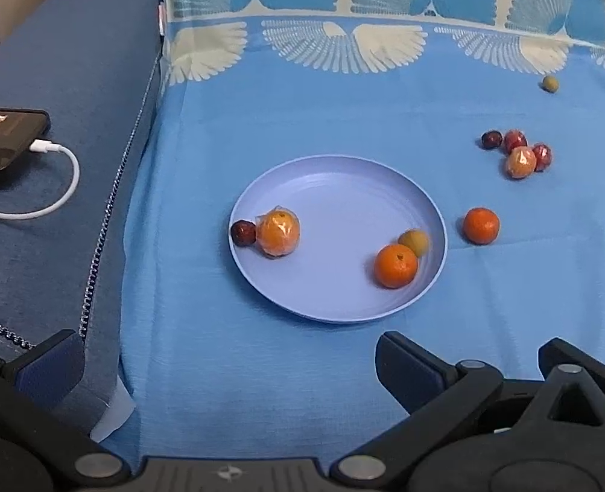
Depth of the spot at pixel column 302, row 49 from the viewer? Close to 66.1 cm.
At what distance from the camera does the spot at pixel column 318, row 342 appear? It's roughly 35.6 cm from the lens.
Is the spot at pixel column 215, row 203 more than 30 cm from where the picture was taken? Yep
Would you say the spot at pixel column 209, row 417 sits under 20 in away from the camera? Yep
